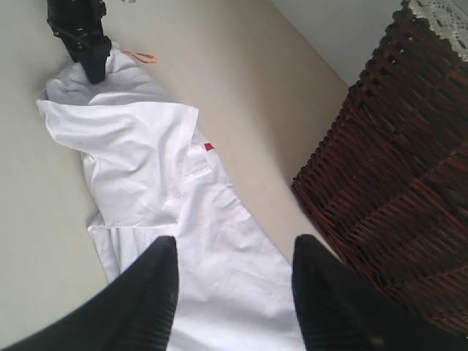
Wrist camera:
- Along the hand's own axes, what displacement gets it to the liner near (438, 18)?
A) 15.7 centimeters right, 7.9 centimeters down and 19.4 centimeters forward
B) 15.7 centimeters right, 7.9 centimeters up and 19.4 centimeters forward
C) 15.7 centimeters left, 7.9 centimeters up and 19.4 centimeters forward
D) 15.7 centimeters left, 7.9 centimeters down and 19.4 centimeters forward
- B
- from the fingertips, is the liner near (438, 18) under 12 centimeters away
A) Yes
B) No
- B
